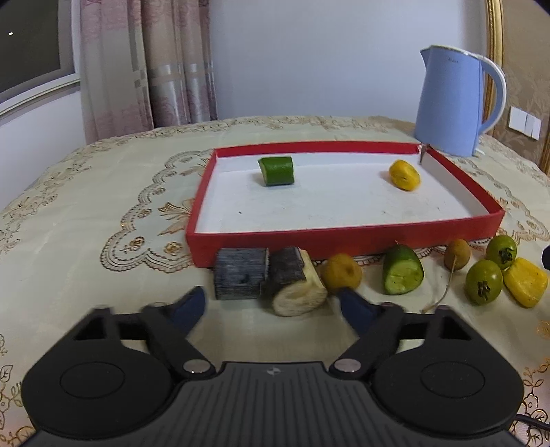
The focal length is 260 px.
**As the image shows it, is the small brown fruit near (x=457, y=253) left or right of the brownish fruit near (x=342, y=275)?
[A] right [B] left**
[A]

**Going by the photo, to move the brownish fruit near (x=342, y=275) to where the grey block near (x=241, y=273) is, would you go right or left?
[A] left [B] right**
[A]

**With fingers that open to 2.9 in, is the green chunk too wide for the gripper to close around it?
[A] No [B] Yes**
[A]

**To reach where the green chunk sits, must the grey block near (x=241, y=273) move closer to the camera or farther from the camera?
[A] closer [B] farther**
[B]

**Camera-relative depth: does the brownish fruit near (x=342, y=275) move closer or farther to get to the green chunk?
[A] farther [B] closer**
[A]

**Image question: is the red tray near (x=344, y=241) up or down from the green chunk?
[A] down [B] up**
[A]

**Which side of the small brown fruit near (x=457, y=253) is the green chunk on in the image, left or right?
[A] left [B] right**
[A]

